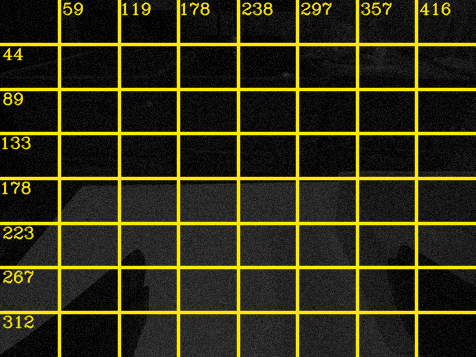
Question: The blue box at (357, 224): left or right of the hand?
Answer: right

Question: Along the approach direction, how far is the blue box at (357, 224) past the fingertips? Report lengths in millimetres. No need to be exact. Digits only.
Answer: 237

